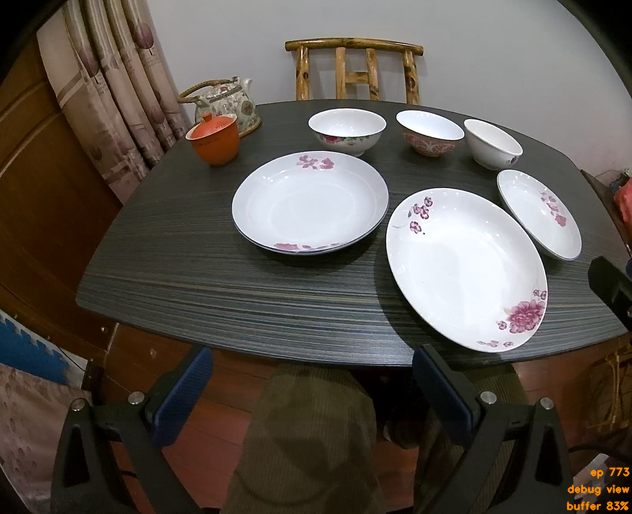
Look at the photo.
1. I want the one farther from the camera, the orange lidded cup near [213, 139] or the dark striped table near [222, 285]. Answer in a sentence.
The orange lidded cup lies farther out.
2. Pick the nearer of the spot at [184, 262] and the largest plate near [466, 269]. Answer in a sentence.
The largest plate near [466, 269] is nearer the lens.
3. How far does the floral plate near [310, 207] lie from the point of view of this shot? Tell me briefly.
Approximately 27.3 centimetres.
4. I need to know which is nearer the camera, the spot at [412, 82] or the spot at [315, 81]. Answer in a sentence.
The spot at [412, 82] is closer to the camera.
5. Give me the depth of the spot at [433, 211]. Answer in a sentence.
It's about 24.1 centimetres away.
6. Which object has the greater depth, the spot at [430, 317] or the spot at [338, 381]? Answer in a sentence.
My answer is the spot at [338, 381].
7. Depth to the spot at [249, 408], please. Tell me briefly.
Around 67.5 centimetres.
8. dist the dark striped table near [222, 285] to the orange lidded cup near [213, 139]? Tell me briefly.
roughly 23.5 centimetres
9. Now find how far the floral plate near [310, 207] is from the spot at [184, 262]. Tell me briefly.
Roughly 16.1 centimetres.
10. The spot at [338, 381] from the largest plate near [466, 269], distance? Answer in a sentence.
It's about 18.0 centimetres.
